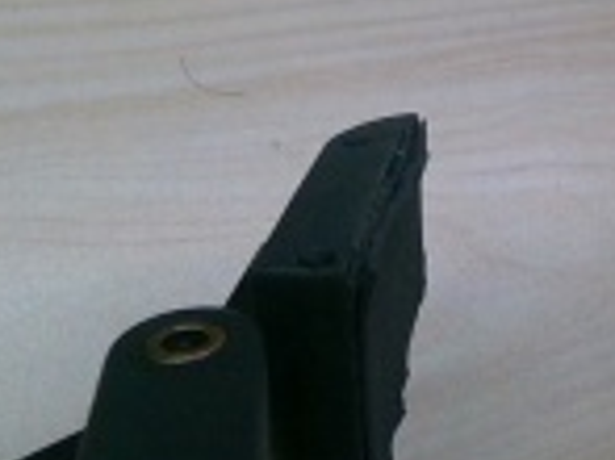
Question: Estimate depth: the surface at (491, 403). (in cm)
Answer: 14.3

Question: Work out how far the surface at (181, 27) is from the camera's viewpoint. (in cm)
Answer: 18.1

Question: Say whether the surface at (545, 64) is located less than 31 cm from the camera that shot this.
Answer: yep

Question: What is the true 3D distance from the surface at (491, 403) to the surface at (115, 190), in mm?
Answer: 72

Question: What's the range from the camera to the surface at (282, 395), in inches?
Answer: 3.2

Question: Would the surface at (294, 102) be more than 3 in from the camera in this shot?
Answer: yep

